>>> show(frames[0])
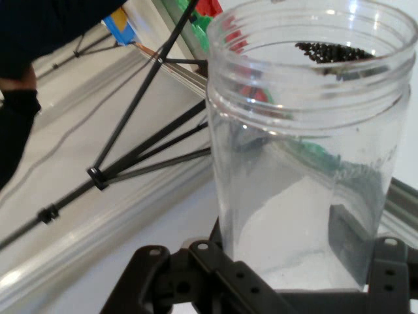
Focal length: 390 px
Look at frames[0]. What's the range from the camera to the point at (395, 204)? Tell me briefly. 26.5 inches from the camera.
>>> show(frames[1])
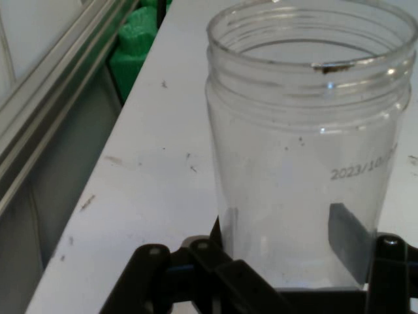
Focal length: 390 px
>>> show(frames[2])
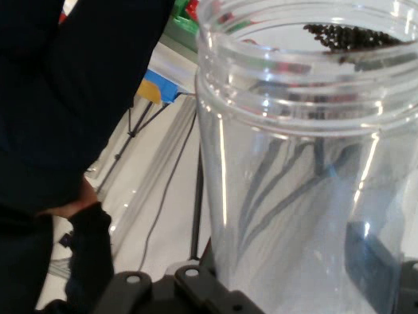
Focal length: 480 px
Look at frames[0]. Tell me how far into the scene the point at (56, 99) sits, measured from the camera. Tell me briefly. 105.0 inches or so.
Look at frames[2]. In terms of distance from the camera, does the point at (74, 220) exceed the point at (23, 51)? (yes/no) yes
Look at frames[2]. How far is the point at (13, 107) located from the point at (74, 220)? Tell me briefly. approx 11.0 inches
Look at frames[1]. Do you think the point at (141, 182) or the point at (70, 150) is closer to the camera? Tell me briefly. The point at (141, 182) is closest.
